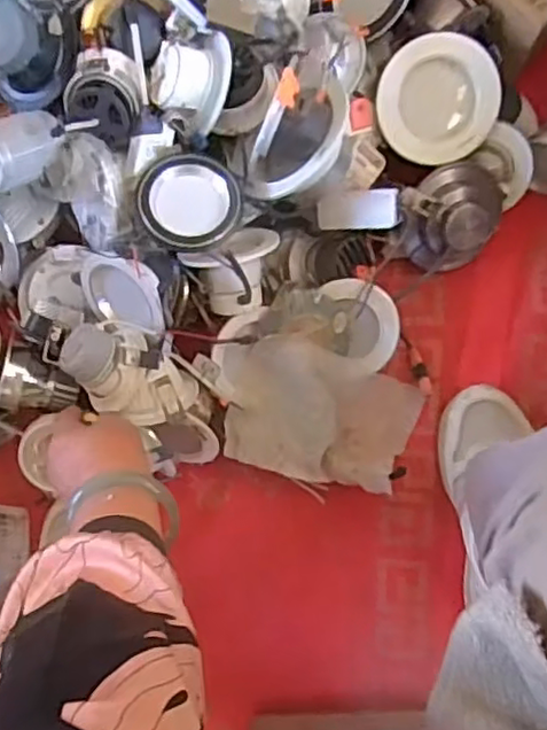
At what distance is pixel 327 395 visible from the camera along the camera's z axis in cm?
73.7

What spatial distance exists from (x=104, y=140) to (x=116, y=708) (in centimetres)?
53.3

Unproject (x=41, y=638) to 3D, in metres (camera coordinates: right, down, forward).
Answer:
(-0.111, 0.131, 0.328)

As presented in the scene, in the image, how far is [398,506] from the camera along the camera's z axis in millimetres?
740

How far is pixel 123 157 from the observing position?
2.308 feet

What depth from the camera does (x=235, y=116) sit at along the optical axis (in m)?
0.705

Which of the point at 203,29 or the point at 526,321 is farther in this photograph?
the point at 526,321

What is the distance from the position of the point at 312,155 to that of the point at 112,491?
353mm

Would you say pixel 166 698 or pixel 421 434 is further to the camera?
pixel 421 434

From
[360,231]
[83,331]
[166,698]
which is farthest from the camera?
[360,231]

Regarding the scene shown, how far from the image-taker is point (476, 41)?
29.36 inches

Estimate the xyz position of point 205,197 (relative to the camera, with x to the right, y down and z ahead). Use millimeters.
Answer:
(-61, -143, 666)

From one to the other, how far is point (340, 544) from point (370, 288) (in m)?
0.256

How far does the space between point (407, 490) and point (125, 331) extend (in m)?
0.323

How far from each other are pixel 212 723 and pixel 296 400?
0.344 metres

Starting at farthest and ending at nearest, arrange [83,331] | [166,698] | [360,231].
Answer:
1. [360,231]
2. [83,331]
3. [166,698]

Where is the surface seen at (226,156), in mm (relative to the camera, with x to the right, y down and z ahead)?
(-47, -193, 726)

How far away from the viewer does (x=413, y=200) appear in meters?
0.755

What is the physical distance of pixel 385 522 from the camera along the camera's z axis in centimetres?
73.7

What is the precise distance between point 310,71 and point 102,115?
0.656 ft

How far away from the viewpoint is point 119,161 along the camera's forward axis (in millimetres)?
700

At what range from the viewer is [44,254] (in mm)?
737
